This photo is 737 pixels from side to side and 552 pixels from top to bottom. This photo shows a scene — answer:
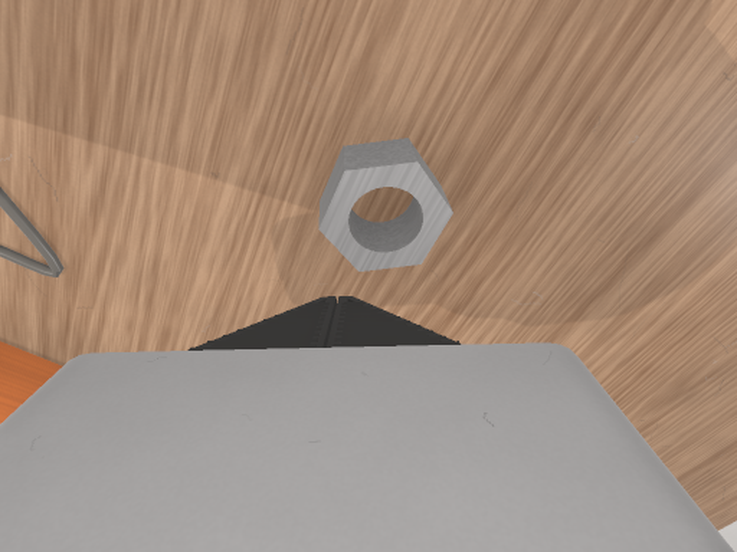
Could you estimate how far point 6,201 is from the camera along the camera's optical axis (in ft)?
0.499

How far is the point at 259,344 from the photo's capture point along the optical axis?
0.344ft

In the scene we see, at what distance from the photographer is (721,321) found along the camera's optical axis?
21.8cm

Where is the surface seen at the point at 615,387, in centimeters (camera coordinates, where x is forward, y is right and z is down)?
(24.3, 13.4, 6.0)

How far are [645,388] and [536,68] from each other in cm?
19.3

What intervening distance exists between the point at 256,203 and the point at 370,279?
2.18 inches

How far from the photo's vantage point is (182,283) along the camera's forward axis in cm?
18.2

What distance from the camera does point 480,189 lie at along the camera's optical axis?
165mm

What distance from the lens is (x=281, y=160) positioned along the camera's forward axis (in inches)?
6.03

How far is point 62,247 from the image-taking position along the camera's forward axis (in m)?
0.168

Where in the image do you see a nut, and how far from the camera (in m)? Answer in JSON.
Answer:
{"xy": [390, 235], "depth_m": 0.163}

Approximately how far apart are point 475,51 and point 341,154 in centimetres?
5.2

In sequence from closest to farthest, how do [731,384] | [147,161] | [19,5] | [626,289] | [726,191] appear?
[19,5] → [147,161] → [726,191] → [626,289] → [731,384]

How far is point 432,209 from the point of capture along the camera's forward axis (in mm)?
145

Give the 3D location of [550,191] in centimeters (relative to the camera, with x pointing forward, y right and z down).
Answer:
(16.8, 6.8, -3.1)

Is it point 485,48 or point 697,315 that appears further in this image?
point 697,315

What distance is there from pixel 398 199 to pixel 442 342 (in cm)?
7.7

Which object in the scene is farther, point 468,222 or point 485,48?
point 468,222
